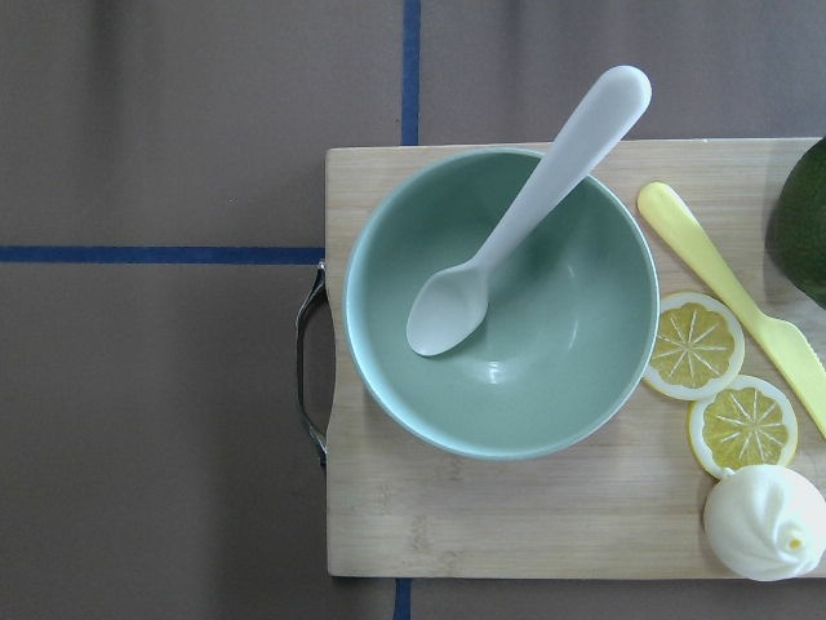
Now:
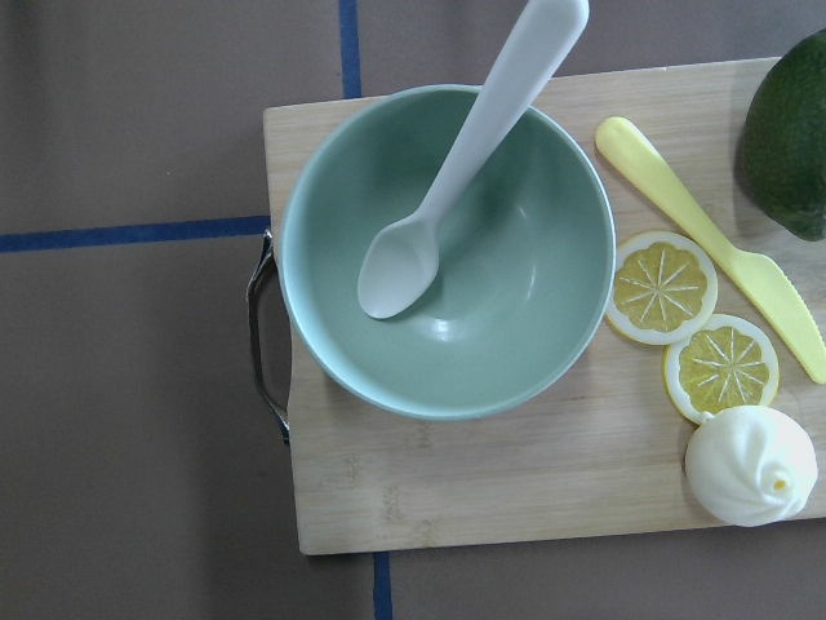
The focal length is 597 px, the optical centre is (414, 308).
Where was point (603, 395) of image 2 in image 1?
[629, 444]
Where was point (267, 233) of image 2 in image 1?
[321, 265]
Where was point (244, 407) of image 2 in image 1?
[283, 428]
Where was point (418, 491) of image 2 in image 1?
[446, 522]
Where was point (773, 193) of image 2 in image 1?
[804, 267]
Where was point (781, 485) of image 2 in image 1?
[796, 544]
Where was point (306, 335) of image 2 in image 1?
[361, 366]
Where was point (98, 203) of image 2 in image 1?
[162, 223]
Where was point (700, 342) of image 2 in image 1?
[724, 401]
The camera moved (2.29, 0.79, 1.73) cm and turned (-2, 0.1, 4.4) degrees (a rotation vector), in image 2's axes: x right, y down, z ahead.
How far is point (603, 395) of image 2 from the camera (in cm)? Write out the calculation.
In image 1: (629, 444)
Lens distortion: small
Corrected for the turn = (629, 444) rotated by (2, -0.1, -4.4) degrees = (635, 406)
Parallax in x = 635 - 603 = 32 px
Pixels from centre = 635 - 414 = 221 px
Depth = (focal length × move right - pixels from centre × move ahead) / parallax = (597 × 2.29 - 221 × 1.73) / 32 = (1367.13 - 382.33) / 32 = 984.8 / 32 = 30.8 cm
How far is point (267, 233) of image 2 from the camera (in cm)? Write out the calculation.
In image 1: (321, 265)
Lens distortion: small
Corrected for the turn = (321, 265) rotated by (2, -0.1, -4.4) degrees = (316, 251)
Parallax in x = 316 - 267 = 49 px
Pixels from centre = 316 - 414 = -98 px
Depth = (focal length × move right - pixels from centre × move ahead) / parallax = (597 × 2.29 - (-98) × 1.73) / 49 = (1367.13 - (-169.54)) / 49 = 1536.67 / 49 = 31.4 cm
